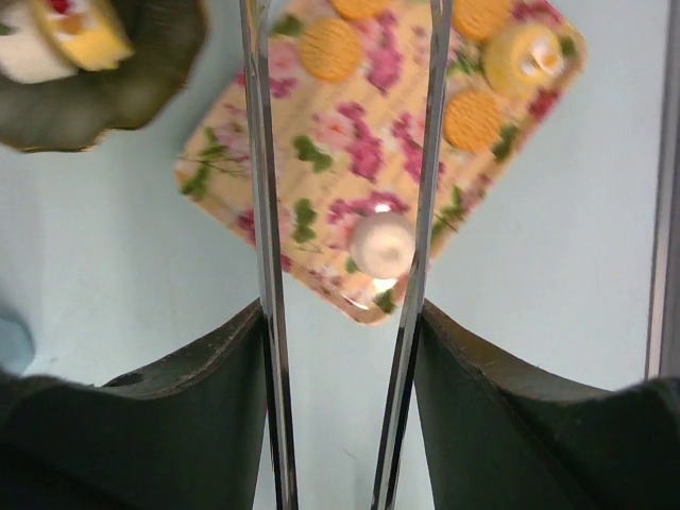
Quick one: fingertip distance to the tray at (347, 137)?
Options: 5.2 inches | 8.6 inches
Answer: 8.6 inches
